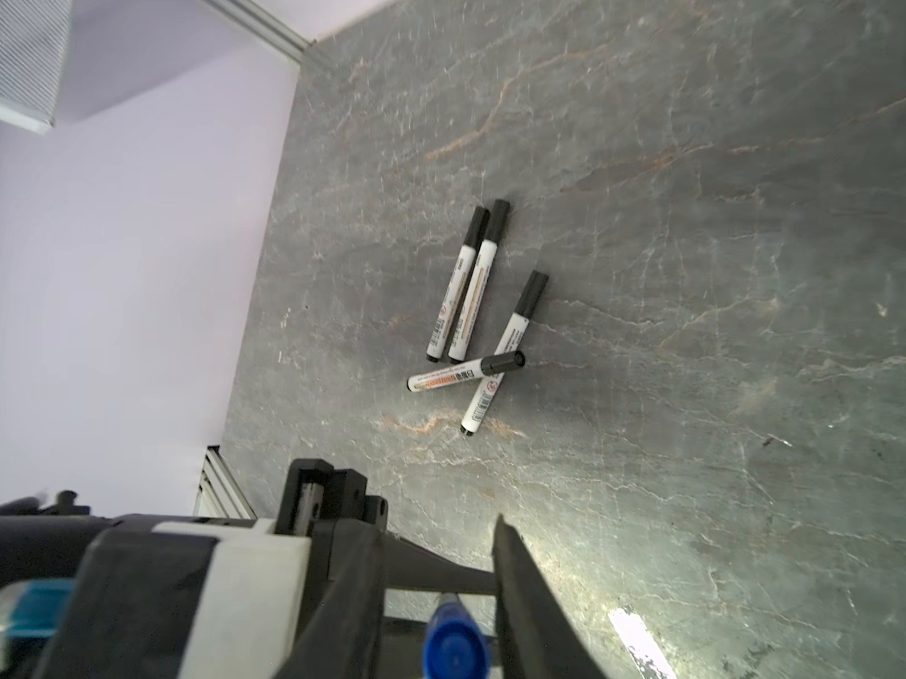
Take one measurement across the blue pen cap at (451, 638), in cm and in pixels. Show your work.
Actual size ≈ 1.3 cm
Edges: (426, 638), (485, 638)
Size in the image = 485 - 426 = 59 px
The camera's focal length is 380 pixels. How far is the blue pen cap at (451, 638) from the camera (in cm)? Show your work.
Distance = focal length · actual size / size in the image = 380 · 1.3 / 59 = 8.4 cm
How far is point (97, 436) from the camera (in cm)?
62.0
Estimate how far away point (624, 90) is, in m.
0.272
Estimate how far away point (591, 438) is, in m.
0.260
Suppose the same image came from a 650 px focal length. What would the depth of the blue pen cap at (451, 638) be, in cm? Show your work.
Distance = focal length · actual size / size in the image = 650 · 1.3 / 59 = 14.3 cm
